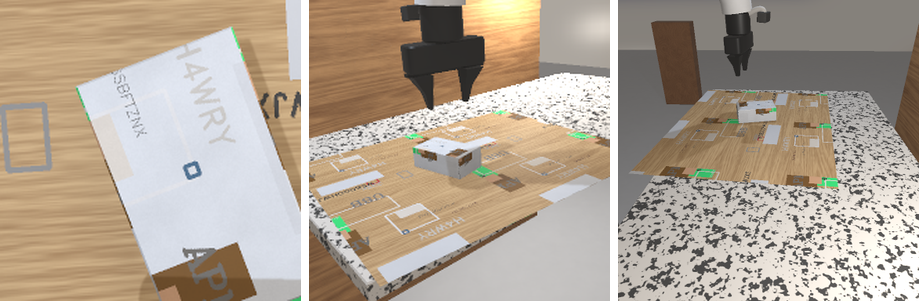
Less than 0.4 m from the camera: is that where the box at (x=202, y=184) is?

yes

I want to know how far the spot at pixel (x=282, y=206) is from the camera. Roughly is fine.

about 0.22 m

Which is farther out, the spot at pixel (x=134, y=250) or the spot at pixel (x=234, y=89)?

the spot at pixel (x=134, y=250)

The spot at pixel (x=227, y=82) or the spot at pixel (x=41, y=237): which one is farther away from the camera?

the spot at pixel (x=41, y=237)

